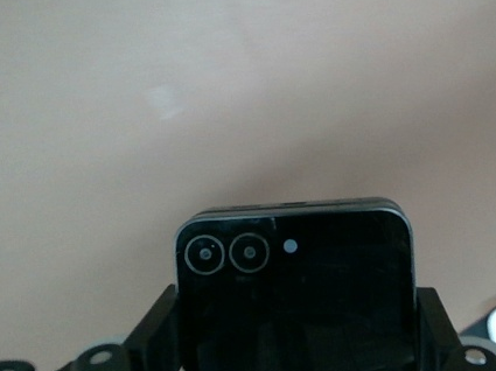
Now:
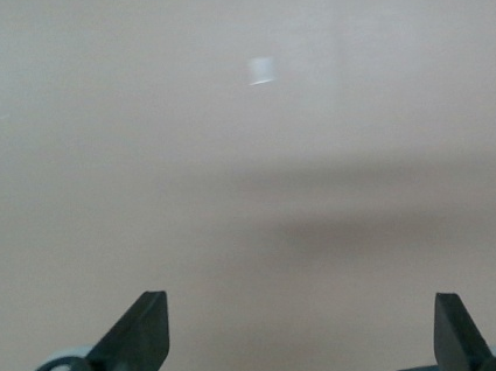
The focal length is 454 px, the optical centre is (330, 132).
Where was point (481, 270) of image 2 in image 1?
[484, 212]
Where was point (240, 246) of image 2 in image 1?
hidden
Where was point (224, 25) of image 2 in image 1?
[96, 65]
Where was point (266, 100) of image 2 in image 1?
[187, 133]
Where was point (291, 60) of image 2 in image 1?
[195, 75]
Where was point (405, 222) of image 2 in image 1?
[392, 198]
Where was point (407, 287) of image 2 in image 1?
[419, 262]
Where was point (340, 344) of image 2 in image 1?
hidden
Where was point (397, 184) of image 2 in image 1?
[368, 164]
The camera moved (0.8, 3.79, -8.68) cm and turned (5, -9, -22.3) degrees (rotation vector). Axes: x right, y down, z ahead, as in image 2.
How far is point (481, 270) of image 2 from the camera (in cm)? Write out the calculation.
In image 1: (484, 212)
Lens distortion: small
With the camera's turn undone = (484, 212) rotated by (-5, 9, 22.3) degrees = (517, 331)
Parallax in y = 331 - 270 = 61 px
Pixels from centre = 331 - 132 = 199 px
Depth = (focal length · move down - pixels from centre · move ahead) / parallax = (454 · 3.79 - 199 · (-8.68)) / 61 = (1720.66 - (-1727.32)) / 61 = 3447.98 / 61 = 56.5 cm
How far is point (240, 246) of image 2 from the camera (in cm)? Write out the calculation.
In image 1: hidden, so can't triangulate
Estimated depth ≈ 56.8 cm
